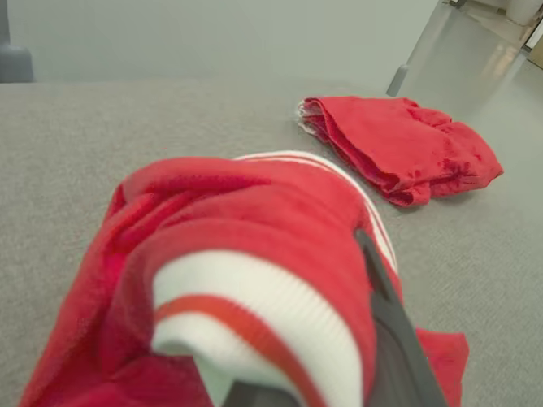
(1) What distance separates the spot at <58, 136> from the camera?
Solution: ~0.26 metres.
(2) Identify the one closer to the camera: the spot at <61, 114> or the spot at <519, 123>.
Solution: The spot at <61, 114>.
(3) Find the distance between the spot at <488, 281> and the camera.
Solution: ~0.30 metres.
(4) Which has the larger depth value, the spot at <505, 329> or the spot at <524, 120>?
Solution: The spot at <524, 120>.
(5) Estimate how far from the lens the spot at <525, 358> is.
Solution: ~0.25 metres.
